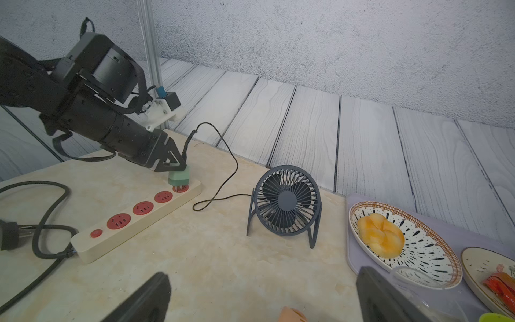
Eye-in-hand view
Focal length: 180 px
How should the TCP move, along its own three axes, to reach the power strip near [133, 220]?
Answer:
Left: 23.3 cm; down: 14.2 cm; forward: 20.4 cm
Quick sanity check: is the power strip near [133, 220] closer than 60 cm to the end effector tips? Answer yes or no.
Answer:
Yes
